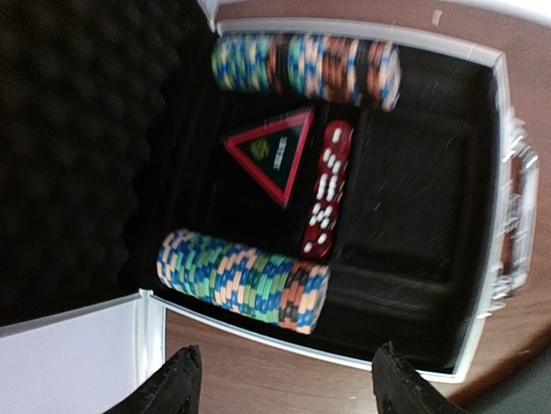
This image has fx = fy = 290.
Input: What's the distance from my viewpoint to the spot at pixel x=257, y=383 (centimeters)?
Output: 18.6 centimetres.
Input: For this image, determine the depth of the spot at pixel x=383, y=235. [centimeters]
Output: 17.1 centimetres.
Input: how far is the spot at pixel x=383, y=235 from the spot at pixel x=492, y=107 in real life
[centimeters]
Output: 10.8 centimetres.
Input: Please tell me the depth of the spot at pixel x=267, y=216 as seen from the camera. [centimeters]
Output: 19.0 centimetres.
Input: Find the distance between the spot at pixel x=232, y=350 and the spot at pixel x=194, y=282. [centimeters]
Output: 7.1 centimetres.
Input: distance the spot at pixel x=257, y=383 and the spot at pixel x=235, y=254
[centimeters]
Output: 10.4 centimetres.
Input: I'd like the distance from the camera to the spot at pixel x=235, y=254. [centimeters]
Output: 16.0 centimetres.
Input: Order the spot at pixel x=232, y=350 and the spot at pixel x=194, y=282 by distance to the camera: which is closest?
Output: The spot at pixel x=194, y=282.
